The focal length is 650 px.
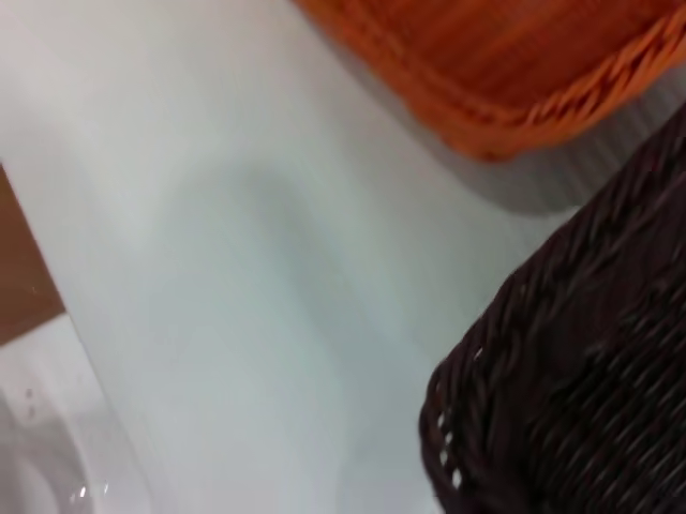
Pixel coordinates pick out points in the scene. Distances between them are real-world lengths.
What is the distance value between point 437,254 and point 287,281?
70mm

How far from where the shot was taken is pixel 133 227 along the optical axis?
0.985ft

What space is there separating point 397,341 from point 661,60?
0.487ft

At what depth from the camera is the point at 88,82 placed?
0.32 metres

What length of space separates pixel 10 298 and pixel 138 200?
0.07 meters

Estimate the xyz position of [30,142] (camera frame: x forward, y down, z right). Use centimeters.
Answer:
(31.2, -5.5, -15.2)

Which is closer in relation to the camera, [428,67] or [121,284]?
[428,67]

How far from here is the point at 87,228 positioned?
0.30 metres

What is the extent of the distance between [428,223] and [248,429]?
122 millimetres

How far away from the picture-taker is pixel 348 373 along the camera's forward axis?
282 mm

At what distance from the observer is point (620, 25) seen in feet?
1.07

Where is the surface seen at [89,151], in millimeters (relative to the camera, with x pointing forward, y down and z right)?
(311, -51, -124)

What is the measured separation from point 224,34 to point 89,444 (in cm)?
20.4

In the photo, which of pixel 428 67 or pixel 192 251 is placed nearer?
pixel 428 67

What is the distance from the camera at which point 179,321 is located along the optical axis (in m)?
0.29

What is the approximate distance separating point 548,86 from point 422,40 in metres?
0.07

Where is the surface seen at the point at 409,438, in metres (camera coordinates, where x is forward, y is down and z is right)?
(0.275, 0.076, 0.025)

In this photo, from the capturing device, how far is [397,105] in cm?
31.8

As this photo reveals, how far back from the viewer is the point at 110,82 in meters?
0.32

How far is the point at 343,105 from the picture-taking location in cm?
31.8
